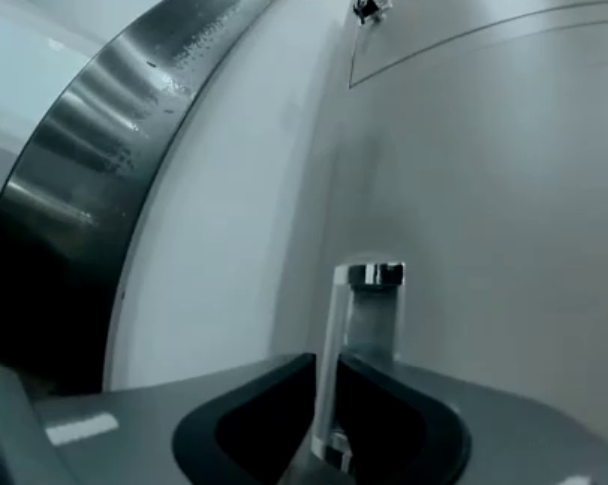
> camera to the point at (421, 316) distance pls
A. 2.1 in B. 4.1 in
B
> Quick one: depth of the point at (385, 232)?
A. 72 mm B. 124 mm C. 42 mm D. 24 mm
B
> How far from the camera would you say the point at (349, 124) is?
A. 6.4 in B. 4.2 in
A
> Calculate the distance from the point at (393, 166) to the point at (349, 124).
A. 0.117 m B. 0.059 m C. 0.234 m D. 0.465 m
B
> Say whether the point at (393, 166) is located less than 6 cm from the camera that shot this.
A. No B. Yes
A
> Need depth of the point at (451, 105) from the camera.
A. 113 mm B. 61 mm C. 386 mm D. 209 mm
A
